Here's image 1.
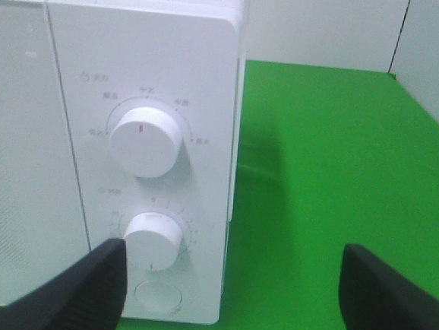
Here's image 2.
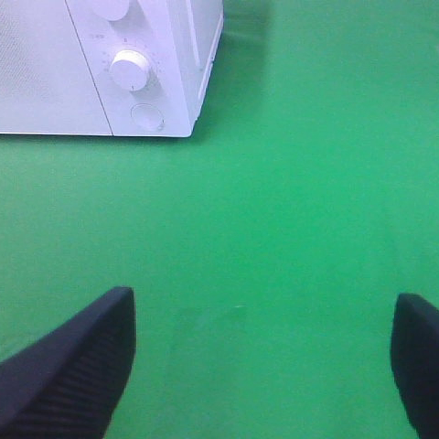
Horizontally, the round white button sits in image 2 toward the left.
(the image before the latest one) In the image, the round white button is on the left.
